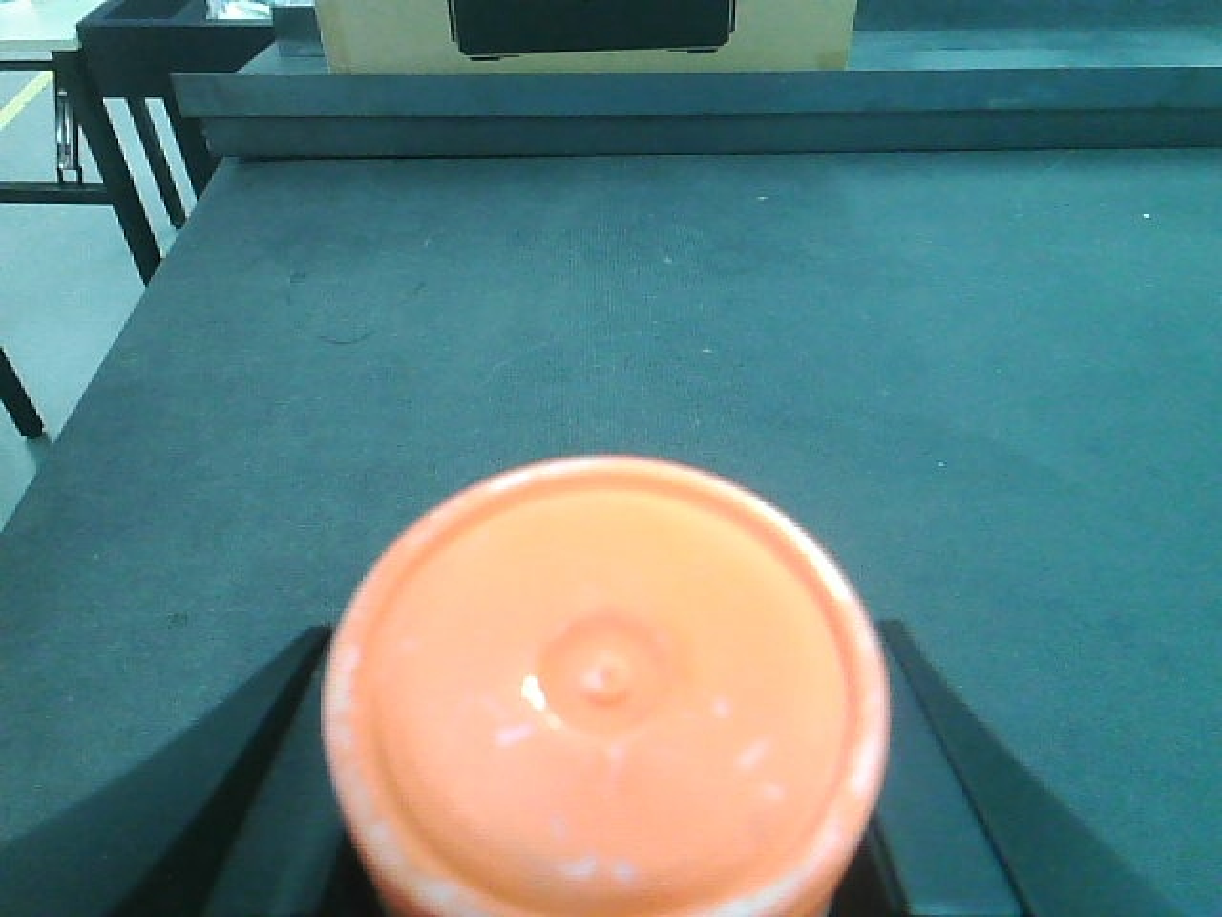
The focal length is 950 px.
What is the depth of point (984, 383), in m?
0.635
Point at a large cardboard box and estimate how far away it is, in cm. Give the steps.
Location: (371, 37)
Edge pixels: (323, 37), (850, 37)
Size in the image = 850 − 323 = 527 px
Physical size ≈ 44.7 cm
Distance from the camera = focal length × physical size ÷ size in the image = 950 × 44.7 ÷ 527 = 80.6 cm
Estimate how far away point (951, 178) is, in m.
0.834
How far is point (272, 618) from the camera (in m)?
0.501
